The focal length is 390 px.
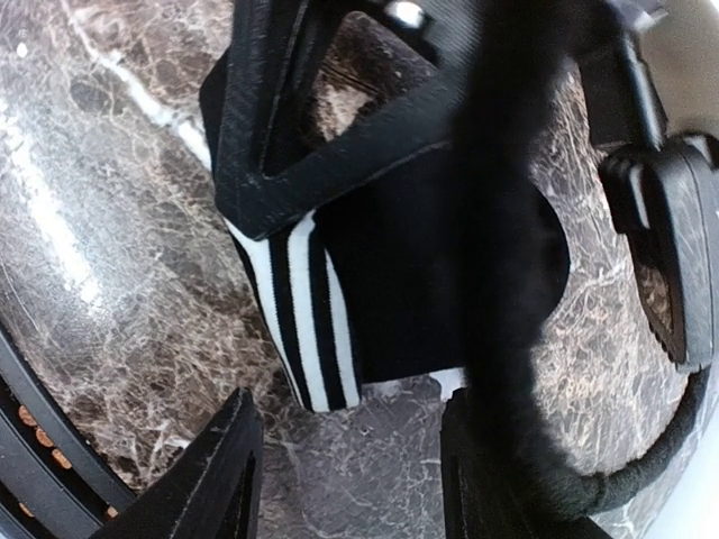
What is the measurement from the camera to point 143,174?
3.70 inches

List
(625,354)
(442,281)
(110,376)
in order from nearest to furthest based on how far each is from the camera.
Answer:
(110,376) < (442,281) < (625,354)

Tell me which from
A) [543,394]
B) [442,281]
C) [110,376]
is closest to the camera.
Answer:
[110,376]

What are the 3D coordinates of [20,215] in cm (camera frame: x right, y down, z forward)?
(-9.2, -1.6, 8.0)

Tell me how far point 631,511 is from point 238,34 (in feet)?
1.430

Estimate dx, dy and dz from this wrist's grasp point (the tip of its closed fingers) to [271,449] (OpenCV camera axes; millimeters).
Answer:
(-26, 27, 32)

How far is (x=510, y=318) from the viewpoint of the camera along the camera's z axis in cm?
14.8

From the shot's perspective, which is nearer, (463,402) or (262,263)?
(463,402)

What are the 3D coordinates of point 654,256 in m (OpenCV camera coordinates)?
(0.075, -0.003, 0.074)

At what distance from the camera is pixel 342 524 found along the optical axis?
0.407 ft

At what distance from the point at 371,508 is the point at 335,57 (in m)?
0.162

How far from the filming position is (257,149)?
0.265ft

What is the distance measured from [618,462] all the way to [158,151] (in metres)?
0.326

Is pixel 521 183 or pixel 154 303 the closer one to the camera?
pixel 154 303

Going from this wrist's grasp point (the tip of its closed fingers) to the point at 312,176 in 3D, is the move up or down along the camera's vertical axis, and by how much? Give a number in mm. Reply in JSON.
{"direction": "up", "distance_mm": 49}

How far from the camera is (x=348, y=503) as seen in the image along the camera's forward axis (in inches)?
4.91

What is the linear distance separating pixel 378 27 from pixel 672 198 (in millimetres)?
110

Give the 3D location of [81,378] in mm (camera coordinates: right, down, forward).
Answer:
(-76, 31, 89)

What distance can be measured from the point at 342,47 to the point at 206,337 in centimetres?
10.1

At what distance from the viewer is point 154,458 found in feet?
0.322

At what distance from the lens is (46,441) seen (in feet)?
0.289

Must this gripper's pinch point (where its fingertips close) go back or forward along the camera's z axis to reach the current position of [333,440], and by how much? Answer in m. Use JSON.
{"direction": "forward", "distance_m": 0.040}

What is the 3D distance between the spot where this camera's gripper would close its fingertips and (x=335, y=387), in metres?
0.013

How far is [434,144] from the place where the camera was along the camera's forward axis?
0.204ft

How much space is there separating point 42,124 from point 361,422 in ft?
0.453

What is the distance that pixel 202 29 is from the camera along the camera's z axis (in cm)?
9.6
